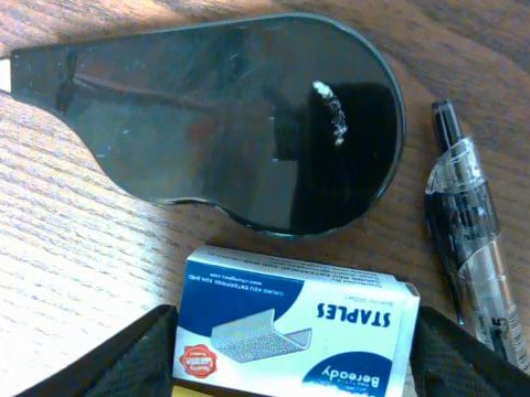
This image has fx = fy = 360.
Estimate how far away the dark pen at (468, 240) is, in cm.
8.6
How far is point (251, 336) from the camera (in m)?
0.083
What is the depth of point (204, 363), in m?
0.085
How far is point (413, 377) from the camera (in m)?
0.095
